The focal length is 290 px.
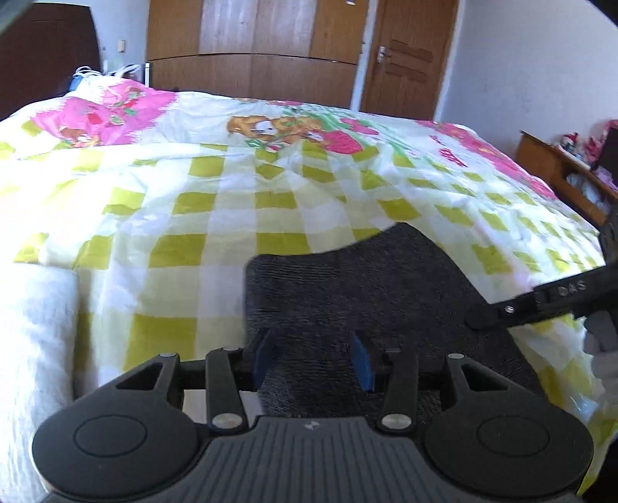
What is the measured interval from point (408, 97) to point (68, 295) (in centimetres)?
325.9

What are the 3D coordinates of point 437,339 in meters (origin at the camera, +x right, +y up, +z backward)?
(0.090, -0.051, -0.187)

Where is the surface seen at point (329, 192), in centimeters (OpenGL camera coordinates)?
(2.7, 11.1, -41.4)

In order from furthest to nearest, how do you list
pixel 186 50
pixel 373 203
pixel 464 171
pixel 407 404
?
1. pixel 186 50
2. pixel 464 171
3. pixel 373 203
4. pixel 407 404

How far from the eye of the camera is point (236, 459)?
0.047m

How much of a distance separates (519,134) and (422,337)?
8.235ft

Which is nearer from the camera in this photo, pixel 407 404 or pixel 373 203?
pixel 407 404

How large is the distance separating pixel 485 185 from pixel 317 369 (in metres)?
0.674

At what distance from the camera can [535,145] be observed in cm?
124.8

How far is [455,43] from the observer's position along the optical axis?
7.014 feet

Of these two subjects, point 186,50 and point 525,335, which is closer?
point 525,335

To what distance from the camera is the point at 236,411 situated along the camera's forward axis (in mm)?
62

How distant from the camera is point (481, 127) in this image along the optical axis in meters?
2.150

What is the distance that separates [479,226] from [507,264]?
0.290 feet

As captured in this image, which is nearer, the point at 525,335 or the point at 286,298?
the point at 286,298

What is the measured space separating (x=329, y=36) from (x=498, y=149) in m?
1.686

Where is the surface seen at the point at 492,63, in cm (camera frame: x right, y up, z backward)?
(169.2, 190.4, -178.4)

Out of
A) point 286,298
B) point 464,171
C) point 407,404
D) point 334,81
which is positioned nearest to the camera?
point 407,404

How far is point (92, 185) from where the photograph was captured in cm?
32.0

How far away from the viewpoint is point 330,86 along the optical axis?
1966 mm

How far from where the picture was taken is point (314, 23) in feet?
5.188

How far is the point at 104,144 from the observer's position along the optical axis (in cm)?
46.8

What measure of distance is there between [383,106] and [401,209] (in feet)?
9.160
